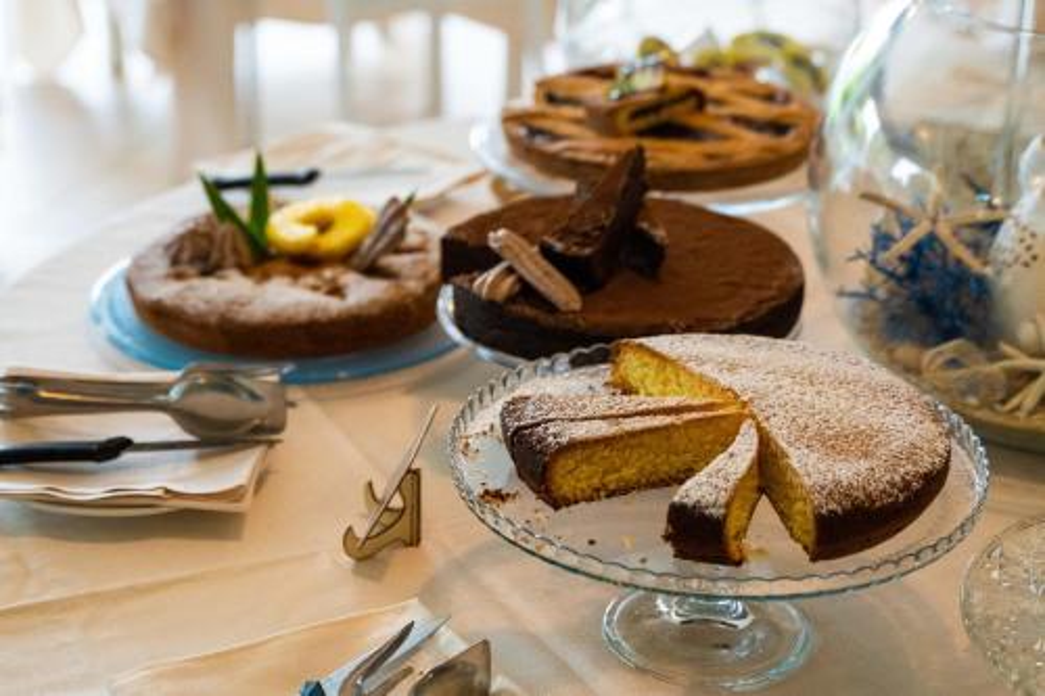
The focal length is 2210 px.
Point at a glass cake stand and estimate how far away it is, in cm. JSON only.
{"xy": [678, 590], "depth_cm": 124.6}
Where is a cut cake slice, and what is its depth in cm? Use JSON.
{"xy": [613, 442], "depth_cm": 132.3}
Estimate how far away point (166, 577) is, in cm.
141.3
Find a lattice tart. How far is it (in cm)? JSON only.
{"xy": [665, 124], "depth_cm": 207.4}
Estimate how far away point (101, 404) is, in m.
1.55
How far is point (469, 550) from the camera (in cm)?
145.2
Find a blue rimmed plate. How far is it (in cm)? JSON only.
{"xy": [295, 373], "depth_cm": 167.6}
